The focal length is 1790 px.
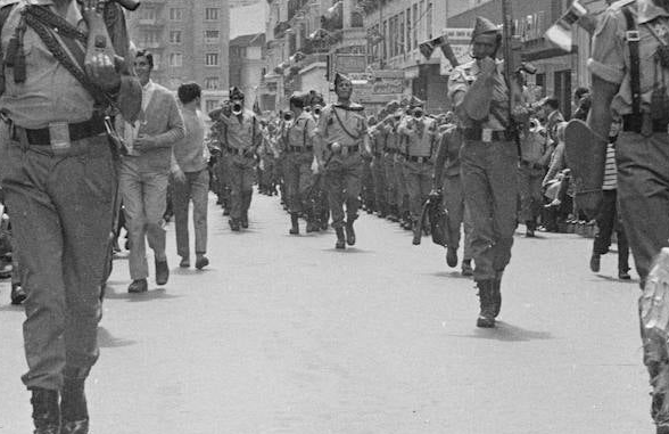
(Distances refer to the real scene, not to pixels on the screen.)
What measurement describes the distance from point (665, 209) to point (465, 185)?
16.4ft

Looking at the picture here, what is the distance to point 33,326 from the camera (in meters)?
6.94

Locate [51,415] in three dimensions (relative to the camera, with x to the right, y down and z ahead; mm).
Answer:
(-1079, 754, 6910)

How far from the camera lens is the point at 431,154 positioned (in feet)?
83.1

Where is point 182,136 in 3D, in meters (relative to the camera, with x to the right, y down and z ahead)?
(-1.33, -0.71, 15.72)

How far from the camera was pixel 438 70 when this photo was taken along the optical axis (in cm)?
5799

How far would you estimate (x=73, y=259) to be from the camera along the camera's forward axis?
7.06m

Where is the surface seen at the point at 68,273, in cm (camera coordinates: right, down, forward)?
(-104, 22, 709)

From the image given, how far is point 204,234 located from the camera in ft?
58.2

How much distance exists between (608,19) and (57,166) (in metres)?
2.40

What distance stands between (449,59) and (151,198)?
3068 millimetres

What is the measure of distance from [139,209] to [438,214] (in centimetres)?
662

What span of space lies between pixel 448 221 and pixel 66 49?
9.55m

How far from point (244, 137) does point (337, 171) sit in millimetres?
2939

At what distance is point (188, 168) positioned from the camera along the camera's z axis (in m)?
17.7

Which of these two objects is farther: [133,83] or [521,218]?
[521,218]

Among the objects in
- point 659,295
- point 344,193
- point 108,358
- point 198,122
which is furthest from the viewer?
point 344,193

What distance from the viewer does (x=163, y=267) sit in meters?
15.7

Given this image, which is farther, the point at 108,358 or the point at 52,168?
the point at 108,358

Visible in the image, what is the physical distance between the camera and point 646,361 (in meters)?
7.17

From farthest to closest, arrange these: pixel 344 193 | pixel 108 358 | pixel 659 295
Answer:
pixel 344 193, pixel 108 358, pixel 659 295

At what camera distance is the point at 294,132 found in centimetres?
2509

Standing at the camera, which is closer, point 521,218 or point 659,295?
point 659,295
